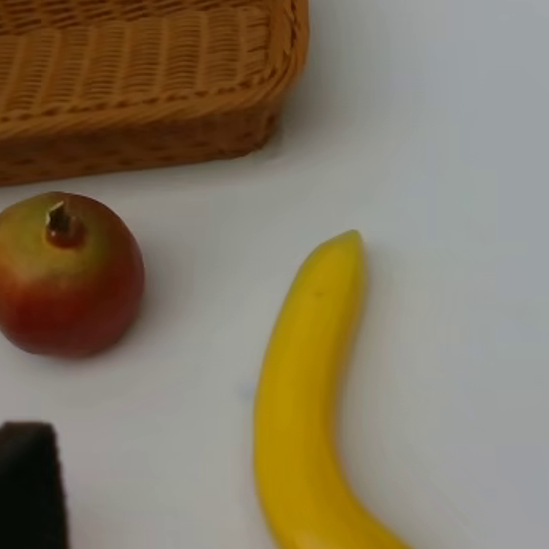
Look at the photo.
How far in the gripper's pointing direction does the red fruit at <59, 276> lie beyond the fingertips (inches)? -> 10.7 inches
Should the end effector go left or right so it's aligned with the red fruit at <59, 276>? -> Left
